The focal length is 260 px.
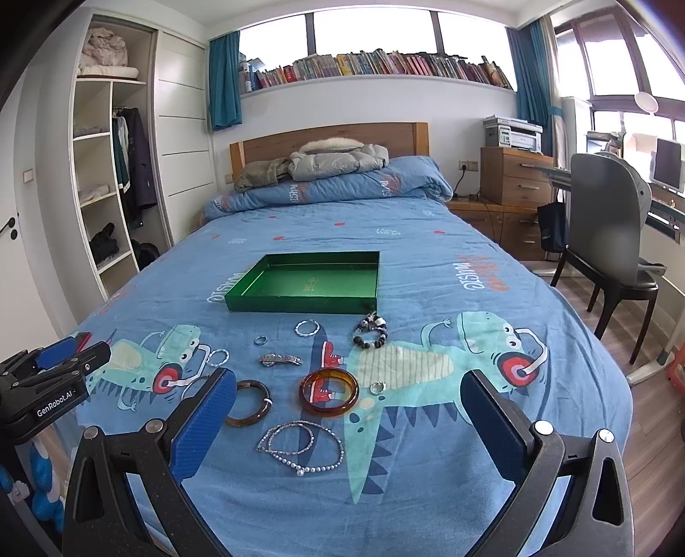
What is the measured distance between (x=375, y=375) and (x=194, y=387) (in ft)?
0.911

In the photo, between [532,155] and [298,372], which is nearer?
[298,372]

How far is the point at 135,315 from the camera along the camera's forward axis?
528mm

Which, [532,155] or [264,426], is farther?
[532,155]

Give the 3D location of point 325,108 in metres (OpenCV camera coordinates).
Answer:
(-0.184, -1.423, 1.678)

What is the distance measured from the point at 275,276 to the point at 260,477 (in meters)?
0.473

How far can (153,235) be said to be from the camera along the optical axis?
147.3cm

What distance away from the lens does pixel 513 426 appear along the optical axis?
63 mm

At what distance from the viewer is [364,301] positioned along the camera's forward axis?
45.1cm

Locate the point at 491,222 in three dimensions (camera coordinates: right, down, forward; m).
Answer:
(1.006, -0.493, 1.630)

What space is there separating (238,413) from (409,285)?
1.323 ft

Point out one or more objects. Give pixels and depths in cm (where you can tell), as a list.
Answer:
- bead bracelet (370, 336)
- empty green tray (300, 301): 46.8 cm
- pearl necklace (302, 448)
- dark brown bangle (249, 403)
- amber bangle (329, 391)
- chair (613, 239)

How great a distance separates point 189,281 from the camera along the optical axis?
66.7 cm

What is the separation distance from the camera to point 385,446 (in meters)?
0.255

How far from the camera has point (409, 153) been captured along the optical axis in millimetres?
1763

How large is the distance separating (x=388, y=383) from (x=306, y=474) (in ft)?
0.518

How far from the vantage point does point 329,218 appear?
1133mm

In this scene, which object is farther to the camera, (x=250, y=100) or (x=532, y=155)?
(x=250, y=100)
